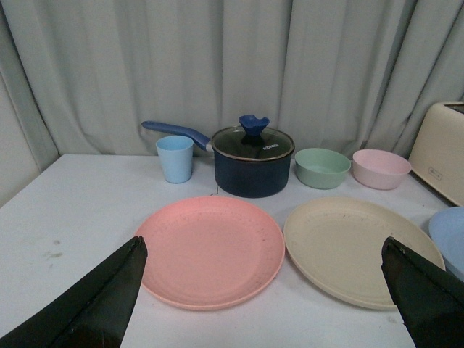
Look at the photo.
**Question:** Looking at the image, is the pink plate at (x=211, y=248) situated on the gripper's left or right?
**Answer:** left

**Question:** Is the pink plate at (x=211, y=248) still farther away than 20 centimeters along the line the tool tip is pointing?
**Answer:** Yes

